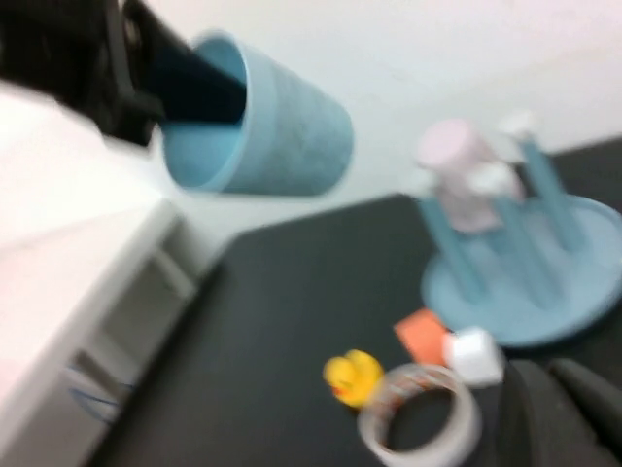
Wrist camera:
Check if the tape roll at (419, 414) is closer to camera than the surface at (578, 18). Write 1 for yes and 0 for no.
1
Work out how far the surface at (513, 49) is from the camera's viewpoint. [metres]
0.607 m
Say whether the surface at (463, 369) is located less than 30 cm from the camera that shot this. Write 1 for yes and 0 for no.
0
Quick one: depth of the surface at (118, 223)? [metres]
1.004 m
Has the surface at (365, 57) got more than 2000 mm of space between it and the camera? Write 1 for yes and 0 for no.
0
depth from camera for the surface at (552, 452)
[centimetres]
8.3 cm
